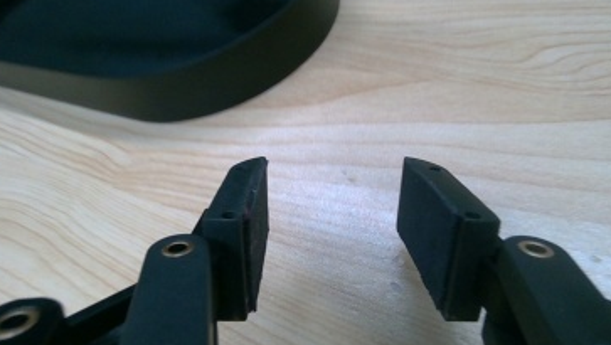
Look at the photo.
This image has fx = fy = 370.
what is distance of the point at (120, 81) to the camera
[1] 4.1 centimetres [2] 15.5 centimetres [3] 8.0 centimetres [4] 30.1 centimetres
[2] 15.5 centimetres
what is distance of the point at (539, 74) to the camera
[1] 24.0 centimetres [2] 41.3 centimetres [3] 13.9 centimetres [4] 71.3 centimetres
[3] 13.9 centimetres
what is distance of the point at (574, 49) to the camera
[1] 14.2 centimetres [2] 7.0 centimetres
[1] 14.2 centimetres
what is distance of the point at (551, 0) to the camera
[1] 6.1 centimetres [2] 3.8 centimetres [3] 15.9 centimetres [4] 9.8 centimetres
[3] 15.9 centimetres
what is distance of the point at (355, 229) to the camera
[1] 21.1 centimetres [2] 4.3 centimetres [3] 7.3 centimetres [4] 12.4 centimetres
[4] 12.4 centimetres
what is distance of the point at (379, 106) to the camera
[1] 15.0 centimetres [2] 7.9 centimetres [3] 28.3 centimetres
[1] 15.0 centimetres
